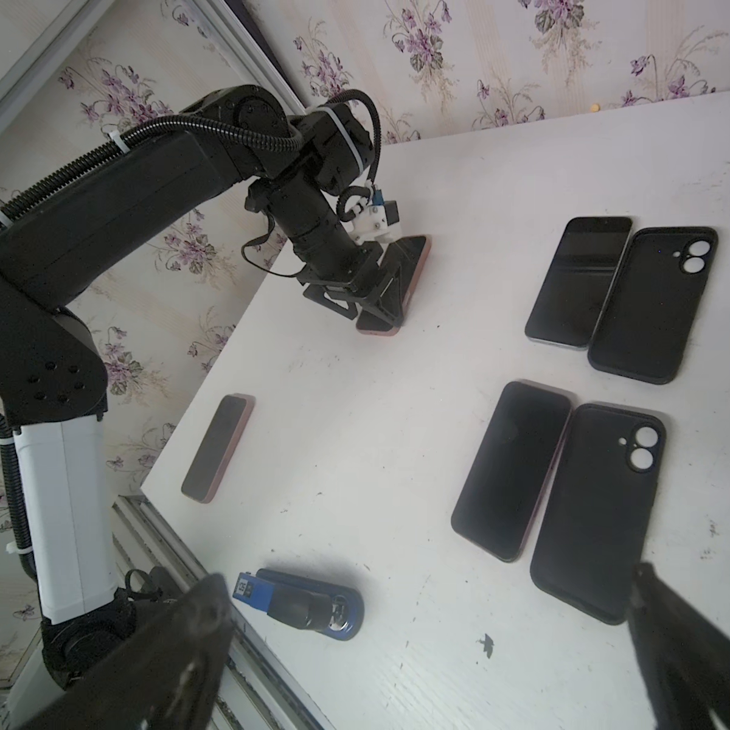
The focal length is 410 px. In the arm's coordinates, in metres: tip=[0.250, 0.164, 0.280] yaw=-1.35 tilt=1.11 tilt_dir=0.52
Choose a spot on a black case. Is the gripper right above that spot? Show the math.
Black case: pixel (589, 545)
Where the gripper would land: (608, 620)
Gap right in the image ~ -0.004 m
Gap up in the image ~ 0.048 m
Image right, in the arm's axes = (cos(yaw), sin(yaw)) = (cos(-1.35), sin(-1.35)) = (0.219, -0.976)
Image up, in the arm's axes = (-sin(yaw), cos(yaw)) = (0.976, 0.219)
Move = gap right * image right + gap up * image up = -0.004 * (0.219, -0.976) + 0.048 * (0.976, 0.219) = (0.046, 0.014) m
New position = tip + move = (0.250, 0.164) + (0.046, 0.014) = (0.296, 0.178) m
Distance to move = sqrt(0.046**2 + 0.014**2) = 0.048 m
Lined up (within 0.02 m)? 0.048 >= 0.02, so no
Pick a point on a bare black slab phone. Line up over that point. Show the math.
Bare black slab phone: pixel (521, 442)
Where the gripper would land: (608, 620)
Gap right in the image ~ -0.046 m
Gap up in the image ~ 0.134 m
Image right, in the arm's axes = (cos(yaw), sin(yaw)) = (cos(-1.35), sin(-1.35)) = (0.219, -0.976)
Image up, in the arm's axes = (-sin(yaw), cos(yaw)) = (0.976, 0.219)
Move = gap right * image right + gap up * image up = -0.046 * (0.219, -0.976) + 0.134 * (0.976, 0.219) = (0.121, 0.074) m
New position = tip + move = (0.250, 0.164) + (0.121, 0.074) = (0.371, 0.238) m
Distance to move = sqrt(0.121**2 + 0.074**2) = 0.142 m
Lined up already (within 0.02 m)? 0.142 >= 0.02, so no
